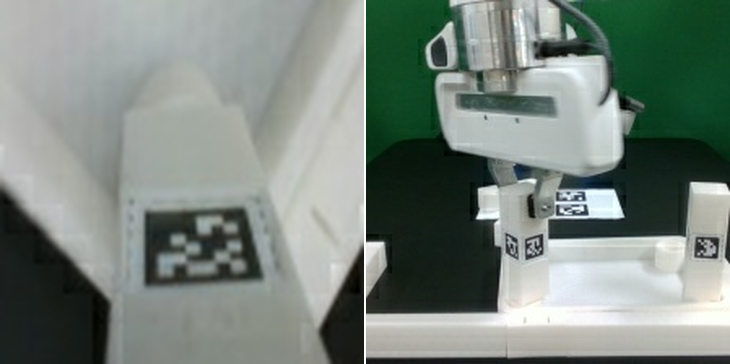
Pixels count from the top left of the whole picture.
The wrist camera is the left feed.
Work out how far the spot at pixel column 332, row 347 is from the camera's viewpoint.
205mm.
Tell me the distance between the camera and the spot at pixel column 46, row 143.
181mm.
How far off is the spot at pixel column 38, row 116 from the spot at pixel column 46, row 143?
5mm.
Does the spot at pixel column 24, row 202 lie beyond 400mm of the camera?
No.
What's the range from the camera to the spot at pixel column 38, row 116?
182mm.
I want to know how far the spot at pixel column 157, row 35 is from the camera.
181mm.
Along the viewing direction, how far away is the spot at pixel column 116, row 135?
186mm.
